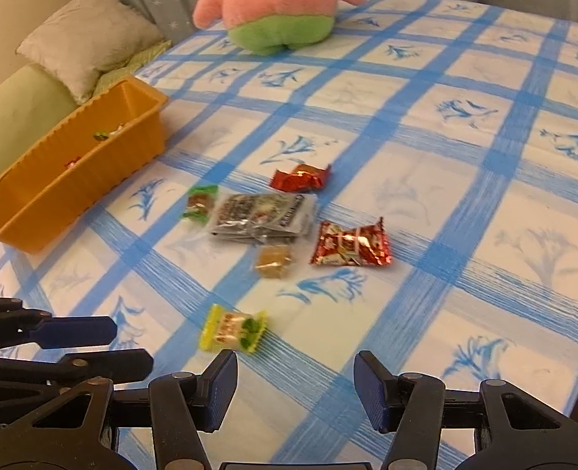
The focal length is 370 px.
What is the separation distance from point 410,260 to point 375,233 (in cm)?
3.0

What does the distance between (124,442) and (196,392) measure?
0.176 m

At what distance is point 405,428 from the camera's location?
6.7 centimetres

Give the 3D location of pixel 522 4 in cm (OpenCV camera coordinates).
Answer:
(42.5, -44.1, 51.5)

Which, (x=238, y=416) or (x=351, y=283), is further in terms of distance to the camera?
(x=351, y=283)

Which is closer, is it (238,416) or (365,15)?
(238,416)

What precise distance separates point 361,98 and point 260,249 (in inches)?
8.39

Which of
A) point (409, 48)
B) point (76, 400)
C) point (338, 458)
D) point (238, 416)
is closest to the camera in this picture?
point (76, 400)

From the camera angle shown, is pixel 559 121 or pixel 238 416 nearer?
pixel 238 416

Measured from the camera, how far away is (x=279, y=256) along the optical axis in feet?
0.867

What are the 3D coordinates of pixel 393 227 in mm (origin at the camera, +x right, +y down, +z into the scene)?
(74, -6, 265)

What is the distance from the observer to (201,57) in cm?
63.7

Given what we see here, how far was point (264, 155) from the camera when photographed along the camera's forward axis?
1.215 feet

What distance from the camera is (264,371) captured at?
0.724 ft

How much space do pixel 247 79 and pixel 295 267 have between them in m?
0.335

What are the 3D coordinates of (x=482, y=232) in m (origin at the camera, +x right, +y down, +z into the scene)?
(0.133, -0.004, 0.239)

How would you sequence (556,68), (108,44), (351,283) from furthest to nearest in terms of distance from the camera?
(108,44) → (556,68) → (351,283)

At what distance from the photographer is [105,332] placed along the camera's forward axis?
220mm

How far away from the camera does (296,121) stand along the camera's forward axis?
1.286 feet

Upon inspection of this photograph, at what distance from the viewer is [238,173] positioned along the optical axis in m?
0.363

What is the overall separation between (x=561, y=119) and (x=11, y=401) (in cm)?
44.1

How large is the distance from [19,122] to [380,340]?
1.480m

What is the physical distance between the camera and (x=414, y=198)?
0.276m
